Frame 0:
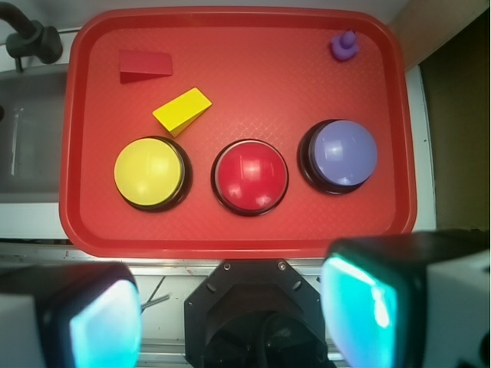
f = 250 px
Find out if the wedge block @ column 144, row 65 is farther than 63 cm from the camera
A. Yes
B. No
B. No

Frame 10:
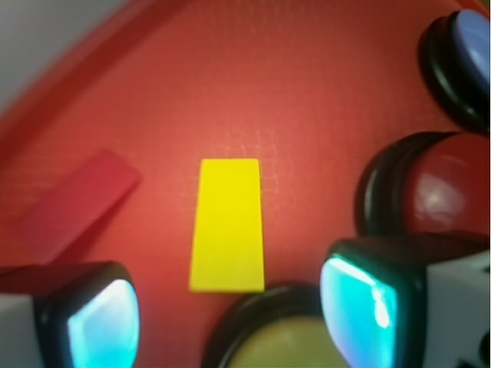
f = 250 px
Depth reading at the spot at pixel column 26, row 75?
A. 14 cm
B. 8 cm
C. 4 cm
A. 14 cm

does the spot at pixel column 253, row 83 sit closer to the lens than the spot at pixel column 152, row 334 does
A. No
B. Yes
A. No

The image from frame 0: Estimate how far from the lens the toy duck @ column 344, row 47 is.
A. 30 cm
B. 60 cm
A. 30 cm

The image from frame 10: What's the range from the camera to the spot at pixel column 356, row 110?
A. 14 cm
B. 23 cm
A. 14 cm

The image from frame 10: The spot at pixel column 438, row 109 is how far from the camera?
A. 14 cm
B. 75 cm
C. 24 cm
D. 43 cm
A. 14 cm

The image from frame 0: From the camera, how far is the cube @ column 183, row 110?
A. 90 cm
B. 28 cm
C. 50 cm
B. 28 cm

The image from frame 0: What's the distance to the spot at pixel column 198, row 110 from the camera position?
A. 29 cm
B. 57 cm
A. 29 cm

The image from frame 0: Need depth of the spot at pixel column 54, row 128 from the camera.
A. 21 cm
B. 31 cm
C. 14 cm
B. 31 cm

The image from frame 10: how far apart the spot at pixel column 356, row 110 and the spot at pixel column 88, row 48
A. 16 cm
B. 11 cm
A. 16 cm

